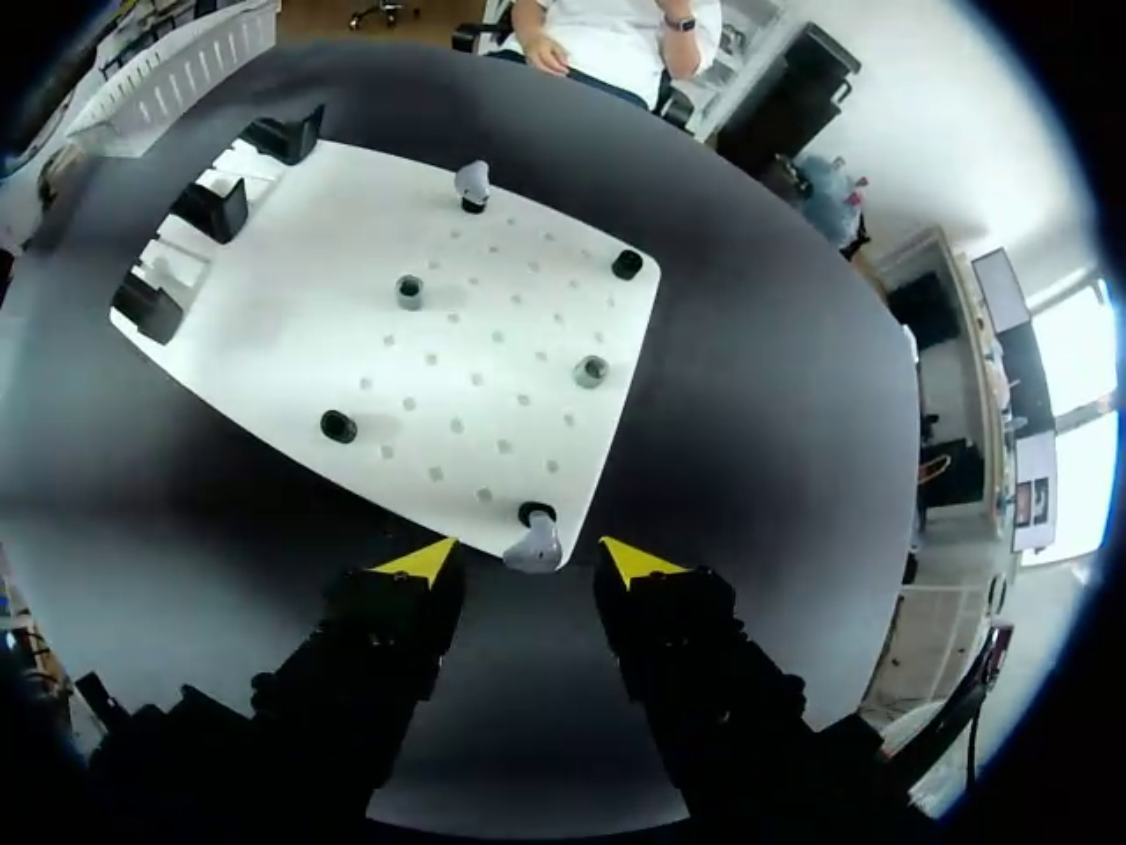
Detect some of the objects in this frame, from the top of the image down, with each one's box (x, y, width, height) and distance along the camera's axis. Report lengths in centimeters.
1. white pegboard: [111, 141, 549, 417]; 14.3 cm
2. gray plastic knob: [396, 275, 28, 37]; 13.6 cm
3. gray plastic knob: [574, 356, 35, 33]; 14.9 cm
4. gray plastic knob: [501, 511, 62, 63]; 10.5 cm

